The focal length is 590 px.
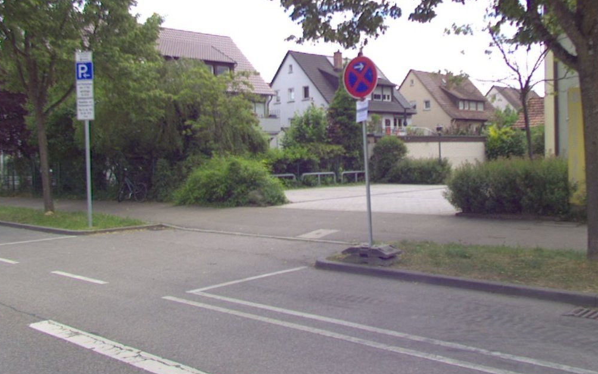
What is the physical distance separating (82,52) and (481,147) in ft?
83.2

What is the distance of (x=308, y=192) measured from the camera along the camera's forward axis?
23236 mm

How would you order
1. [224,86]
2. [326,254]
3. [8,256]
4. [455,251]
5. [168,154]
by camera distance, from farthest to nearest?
1. [168,154]
2. [224,86]
3. [8,256]
4. [326,254]
5. [455,251]

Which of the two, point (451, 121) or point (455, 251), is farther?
point (451, 121)

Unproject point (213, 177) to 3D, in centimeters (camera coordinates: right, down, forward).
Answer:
(-257, -28, 1794)

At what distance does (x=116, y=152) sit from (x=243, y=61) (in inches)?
1050

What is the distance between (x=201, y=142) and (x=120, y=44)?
686 cm

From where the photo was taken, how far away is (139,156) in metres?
22.6

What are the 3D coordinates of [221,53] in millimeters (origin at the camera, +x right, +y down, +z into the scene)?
(-6126, -10310, 46921)

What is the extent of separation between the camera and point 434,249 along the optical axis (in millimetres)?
9153

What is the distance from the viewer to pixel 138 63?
19645mm

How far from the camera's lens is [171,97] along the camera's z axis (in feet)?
66.5

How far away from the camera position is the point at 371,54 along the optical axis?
8.64 m

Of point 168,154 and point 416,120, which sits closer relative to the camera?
point 168,154

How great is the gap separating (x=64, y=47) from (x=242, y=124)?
810cm

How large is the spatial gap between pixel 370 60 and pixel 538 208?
18.0 ft

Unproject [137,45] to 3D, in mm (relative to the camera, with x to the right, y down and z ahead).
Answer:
(-4898, -4194, 18010)

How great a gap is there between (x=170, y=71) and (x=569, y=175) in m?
14.7

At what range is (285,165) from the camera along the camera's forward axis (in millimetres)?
24525

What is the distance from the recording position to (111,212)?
19062 mm

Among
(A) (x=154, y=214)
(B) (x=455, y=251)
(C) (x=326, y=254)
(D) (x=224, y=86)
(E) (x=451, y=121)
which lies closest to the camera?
(B) (x=455, y=251)

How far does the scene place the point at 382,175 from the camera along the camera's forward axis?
92.3ft

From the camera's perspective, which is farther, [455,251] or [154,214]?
[154,214]
